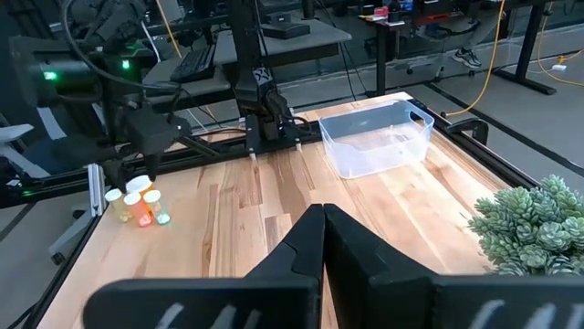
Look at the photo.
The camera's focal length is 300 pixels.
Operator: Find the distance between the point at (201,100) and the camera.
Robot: It's 0.979 m away.
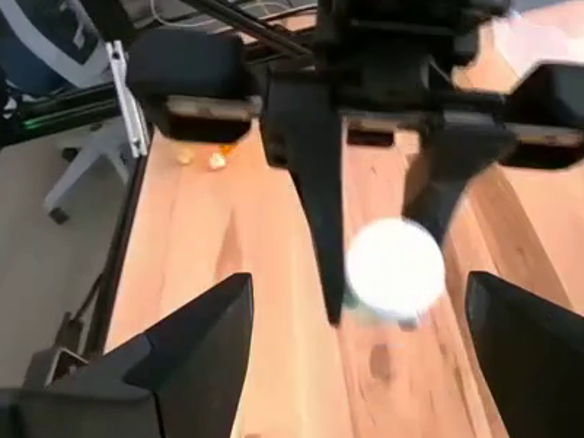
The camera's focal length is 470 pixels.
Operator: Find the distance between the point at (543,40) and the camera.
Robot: It's 0.473 m away.
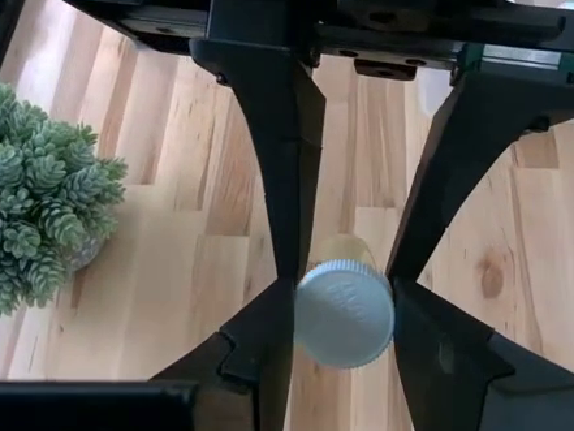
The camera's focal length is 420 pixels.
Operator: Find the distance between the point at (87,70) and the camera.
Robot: It's 0.427 m away.
